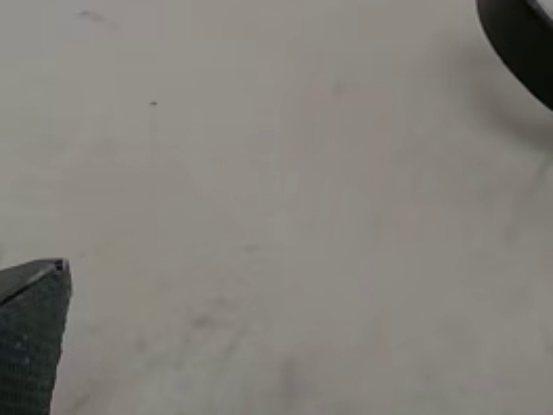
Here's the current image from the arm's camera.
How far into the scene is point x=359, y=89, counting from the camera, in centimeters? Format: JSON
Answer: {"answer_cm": 21.3}
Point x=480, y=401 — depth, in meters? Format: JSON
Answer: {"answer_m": 0.132}
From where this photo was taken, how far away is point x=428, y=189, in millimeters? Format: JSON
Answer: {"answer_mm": 179}
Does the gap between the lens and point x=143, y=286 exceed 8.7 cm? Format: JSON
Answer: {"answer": true}
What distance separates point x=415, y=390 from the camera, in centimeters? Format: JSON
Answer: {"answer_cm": 13.4}
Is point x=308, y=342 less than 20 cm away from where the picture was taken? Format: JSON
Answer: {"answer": true}
